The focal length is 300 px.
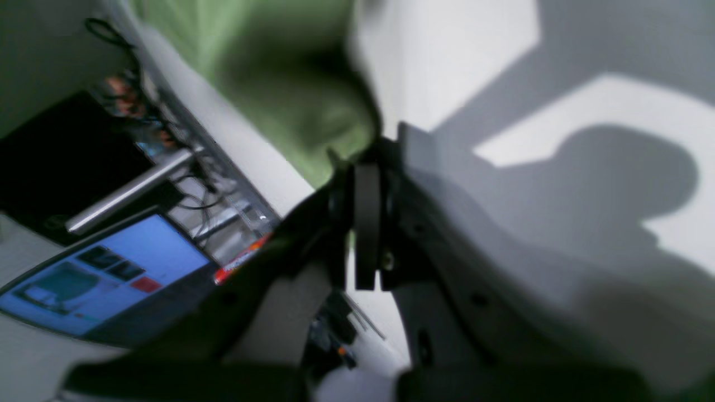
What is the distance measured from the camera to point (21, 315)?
26.13 inches

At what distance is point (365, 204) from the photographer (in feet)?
0.307

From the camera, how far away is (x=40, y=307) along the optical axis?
68.1cm

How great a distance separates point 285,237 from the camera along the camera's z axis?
0.082 m

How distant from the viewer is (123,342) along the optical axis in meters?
0.908
